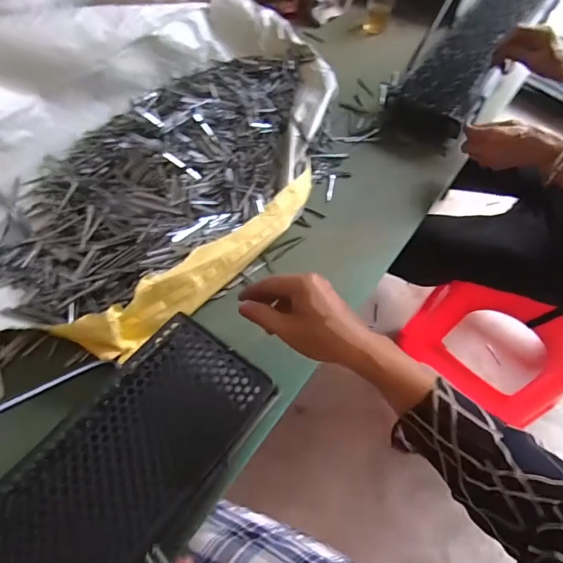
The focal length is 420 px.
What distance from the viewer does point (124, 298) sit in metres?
0.541

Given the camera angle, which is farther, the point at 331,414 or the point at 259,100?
the point at 331,414

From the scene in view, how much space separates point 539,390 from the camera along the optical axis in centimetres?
92.3

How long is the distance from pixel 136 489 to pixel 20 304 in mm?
294

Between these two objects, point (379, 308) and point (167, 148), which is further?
point (379, 308)

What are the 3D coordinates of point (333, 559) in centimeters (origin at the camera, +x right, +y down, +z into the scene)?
(5.8, 30.9, 46.1)

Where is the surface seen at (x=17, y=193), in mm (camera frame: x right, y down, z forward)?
(-421, -140, 678)

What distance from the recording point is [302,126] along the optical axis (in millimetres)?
731

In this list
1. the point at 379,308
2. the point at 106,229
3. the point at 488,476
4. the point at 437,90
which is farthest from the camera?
the point at 379,308

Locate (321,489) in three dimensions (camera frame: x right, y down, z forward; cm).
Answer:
(10.5, 54.8, 109.5)

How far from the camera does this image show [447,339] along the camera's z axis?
51.84 inches

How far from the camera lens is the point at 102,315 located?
0.480 m

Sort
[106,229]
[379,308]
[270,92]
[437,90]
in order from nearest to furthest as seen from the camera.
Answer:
[106,229] < [437,90] < [270,92] < [379,308]

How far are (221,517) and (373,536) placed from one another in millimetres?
704

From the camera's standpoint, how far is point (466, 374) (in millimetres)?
1017

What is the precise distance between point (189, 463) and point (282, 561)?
153 millimetres

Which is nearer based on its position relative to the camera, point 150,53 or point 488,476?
point 488,476

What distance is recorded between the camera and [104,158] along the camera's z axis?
65.0 cm

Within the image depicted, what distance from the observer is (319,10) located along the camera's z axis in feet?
3.334

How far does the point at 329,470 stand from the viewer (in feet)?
3.607

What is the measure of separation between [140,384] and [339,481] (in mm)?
818

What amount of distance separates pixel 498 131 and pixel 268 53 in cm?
51.2

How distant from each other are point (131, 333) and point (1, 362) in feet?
0.544
